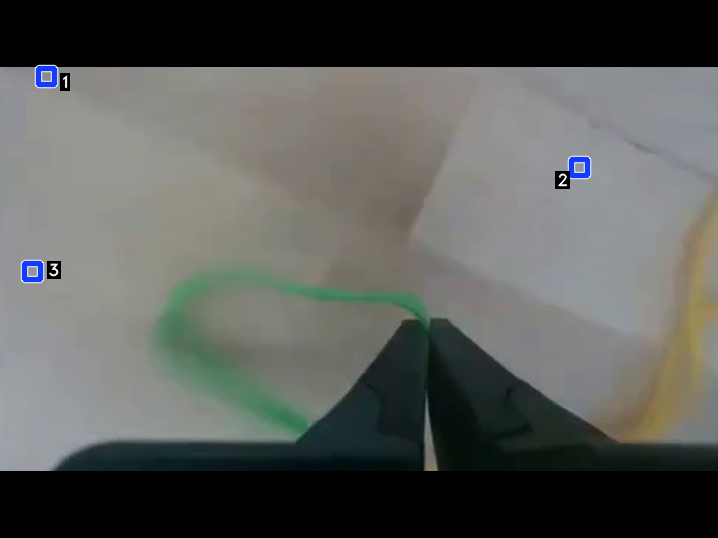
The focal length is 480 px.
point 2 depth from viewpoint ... 0.118 m
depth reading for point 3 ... 0.121 m
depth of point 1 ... 0.107 m
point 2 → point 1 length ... 0.128 m
